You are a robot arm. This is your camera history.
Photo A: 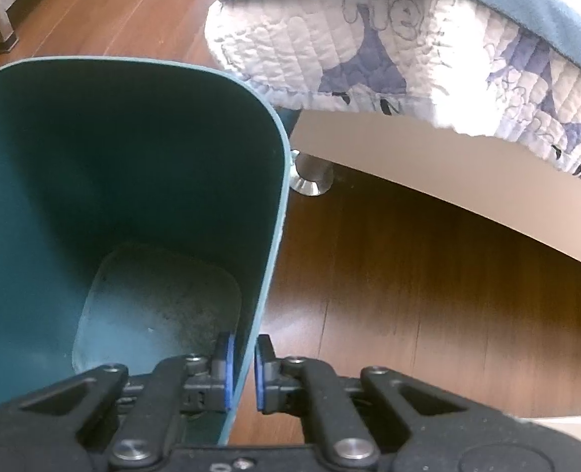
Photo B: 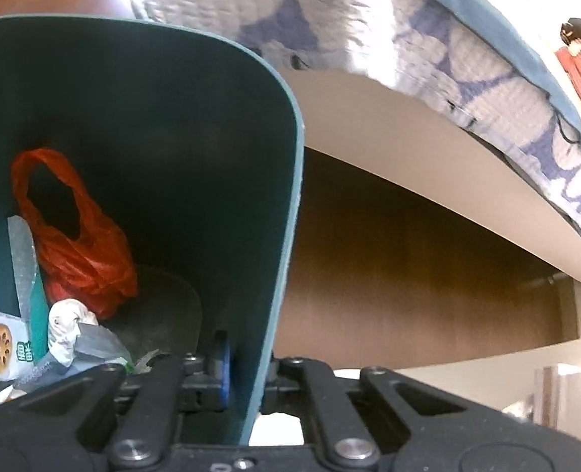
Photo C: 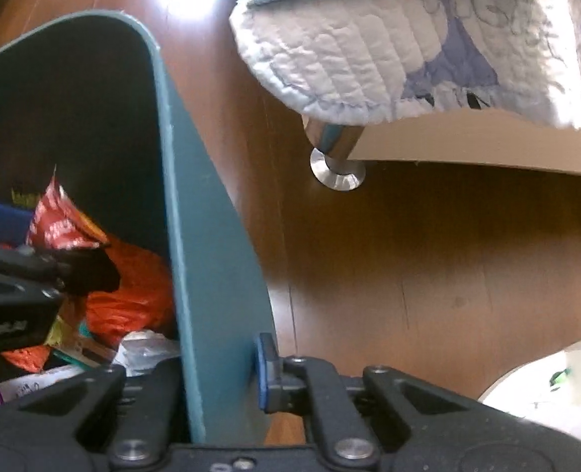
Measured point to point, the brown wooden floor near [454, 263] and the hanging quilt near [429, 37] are 38.7 centimeters apart.
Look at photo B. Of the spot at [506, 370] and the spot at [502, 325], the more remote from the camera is the spot at [502, 325].
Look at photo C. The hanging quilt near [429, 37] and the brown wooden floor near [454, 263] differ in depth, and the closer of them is the hanging quilt.
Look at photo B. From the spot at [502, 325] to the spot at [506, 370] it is 60.5 centimeters.
